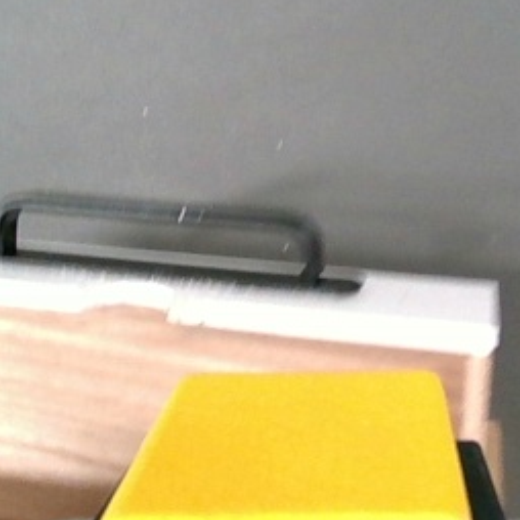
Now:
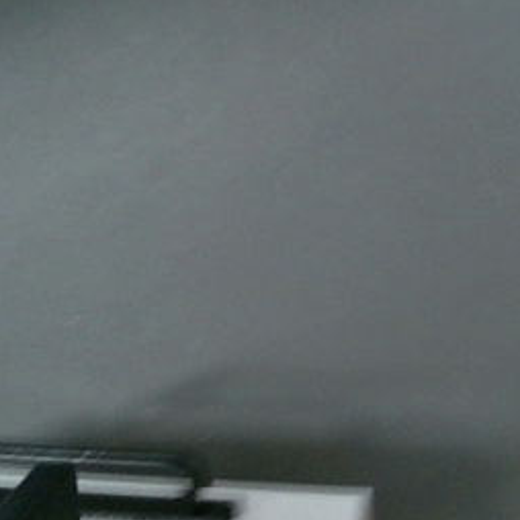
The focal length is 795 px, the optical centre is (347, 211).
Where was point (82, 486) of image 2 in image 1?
[178, 256]
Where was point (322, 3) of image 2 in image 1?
out of view
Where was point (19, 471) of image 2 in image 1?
[103, 239]
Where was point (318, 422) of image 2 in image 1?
[418, 233]
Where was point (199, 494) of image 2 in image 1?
[315, 268]
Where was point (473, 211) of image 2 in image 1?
out of view
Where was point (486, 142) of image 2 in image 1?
out of view
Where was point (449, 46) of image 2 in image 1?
out of view
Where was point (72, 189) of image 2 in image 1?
out of view
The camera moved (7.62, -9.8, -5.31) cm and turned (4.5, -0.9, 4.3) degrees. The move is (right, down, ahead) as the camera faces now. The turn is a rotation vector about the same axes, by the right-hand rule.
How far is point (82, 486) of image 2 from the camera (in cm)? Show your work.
Match in image 1: (178, 256)
Lens distortion: small
Without the rotation = (178, 256) rotated by (-4.5, 0.9, -4.3) degrees = (196, 331)
Parallax in y = 331 - 486 = -155 px
Pixels from centre = 331 - 211 = 120 px
Depth = (focal length × move down - pixels from centre × move ahead) / parallax = (795 × (-9.8) - 120 × (-5.31)) / (-155) = (-7791 - (-637.2)) / (-155) = -7153.8 / (-155) = 46.2 cm
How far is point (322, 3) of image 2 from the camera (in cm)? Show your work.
Match in image 1: out of view, so can't triangulate
Depth ≈ 52.0 cm
